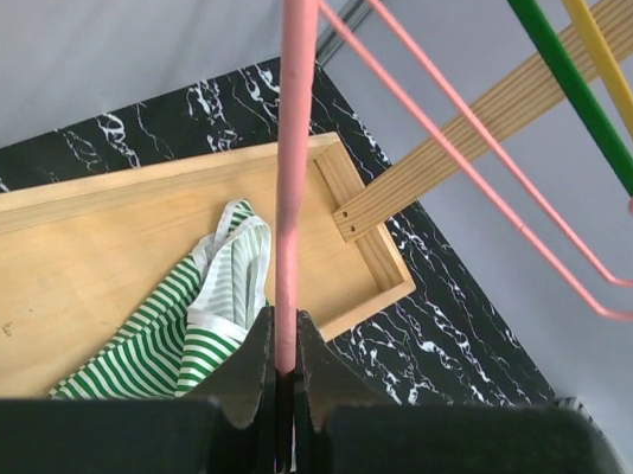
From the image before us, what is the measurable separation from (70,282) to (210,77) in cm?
33.2

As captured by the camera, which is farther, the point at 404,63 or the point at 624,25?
the point at 404,63

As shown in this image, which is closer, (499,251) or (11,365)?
(11,365)

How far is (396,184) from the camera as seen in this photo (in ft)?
1.793

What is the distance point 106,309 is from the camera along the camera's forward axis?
1.383 ft

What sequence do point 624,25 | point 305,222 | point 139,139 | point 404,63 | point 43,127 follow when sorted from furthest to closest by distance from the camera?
1. point 404,63
2. point 305,222
3. point 139,139
4. point 43,127
5. point 624,25

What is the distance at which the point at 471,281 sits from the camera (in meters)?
0.762

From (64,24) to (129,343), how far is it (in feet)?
0.872

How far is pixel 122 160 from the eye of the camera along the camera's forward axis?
498 millimetres

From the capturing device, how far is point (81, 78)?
425 mm

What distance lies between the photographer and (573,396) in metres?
0.784

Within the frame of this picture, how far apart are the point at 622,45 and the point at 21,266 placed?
0.525 m

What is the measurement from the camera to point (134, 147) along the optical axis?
0.513m

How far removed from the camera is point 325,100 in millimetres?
732

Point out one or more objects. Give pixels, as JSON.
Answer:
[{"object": "pink hanger", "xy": [295, 143]}]

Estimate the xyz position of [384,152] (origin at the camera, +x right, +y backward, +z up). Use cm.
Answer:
(11.0, -76.5, 13.8)

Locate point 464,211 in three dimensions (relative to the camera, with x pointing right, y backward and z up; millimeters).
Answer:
(235, -752, 40)

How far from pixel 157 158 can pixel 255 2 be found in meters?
0.205
